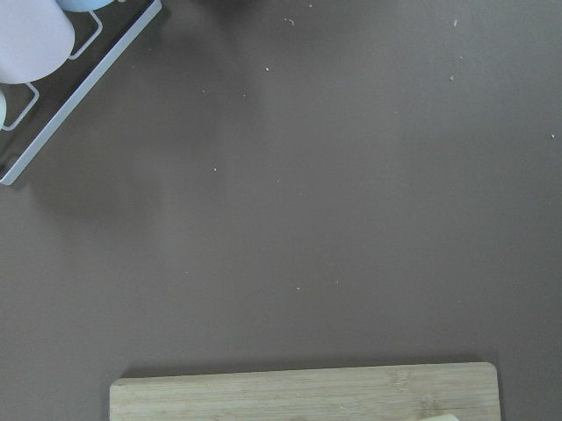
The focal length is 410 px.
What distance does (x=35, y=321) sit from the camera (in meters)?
0.363

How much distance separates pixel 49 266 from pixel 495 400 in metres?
0.411

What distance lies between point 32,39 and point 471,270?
1.321ft

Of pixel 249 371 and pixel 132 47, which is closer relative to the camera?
pixel 249 371

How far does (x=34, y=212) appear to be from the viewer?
1.230 feet

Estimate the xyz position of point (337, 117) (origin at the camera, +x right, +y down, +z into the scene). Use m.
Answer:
(0.054, -0.092, 0.396)

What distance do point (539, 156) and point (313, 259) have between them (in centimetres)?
24.4

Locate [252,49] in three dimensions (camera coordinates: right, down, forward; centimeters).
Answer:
(-2.8, -16.1, 40.2)

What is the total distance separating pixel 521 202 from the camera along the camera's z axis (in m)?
0.392

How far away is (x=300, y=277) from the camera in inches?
14.79

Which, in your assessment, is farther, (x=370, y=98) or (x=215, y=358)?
(x=370, y=98)

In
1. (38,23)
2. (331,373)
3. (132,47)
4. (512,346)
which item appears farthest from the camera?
(132,47)

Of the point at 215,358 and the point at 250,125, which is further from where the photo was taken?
the point at 250,125

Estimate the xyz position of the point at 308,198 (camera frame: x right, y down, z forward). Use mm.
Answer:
(26, -13, 385)

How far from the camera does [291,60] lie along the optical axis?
15.82 inches

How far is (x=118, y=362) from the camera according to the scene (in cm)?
36.1

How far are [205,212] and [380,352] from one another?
0.672ft

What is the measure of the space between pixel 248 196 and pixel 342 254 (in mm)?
103

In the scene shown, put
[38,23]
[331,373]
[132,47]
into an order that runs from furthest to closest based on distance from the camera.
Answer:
[132,47]
[331,373]
[38,23]

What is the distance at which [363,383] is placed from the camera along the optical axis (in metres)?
0.349

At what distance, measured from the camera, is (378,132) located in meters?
0.396

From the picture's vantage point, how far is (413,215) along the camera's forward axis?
15.22 inches

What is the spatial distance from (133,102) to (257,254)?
0.189 meters
